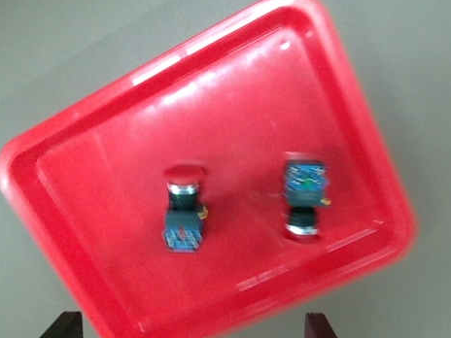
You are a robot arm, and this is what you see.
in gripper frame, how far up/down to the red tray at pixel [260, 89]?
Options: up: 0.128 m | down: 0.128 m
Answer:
up: 0.128 m
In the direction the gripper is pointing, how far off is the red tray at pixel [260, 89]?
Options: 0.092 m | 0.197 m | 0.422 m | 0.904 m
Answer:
0.197 m
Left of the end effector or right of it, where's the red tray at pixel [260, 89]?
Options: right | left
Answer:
right
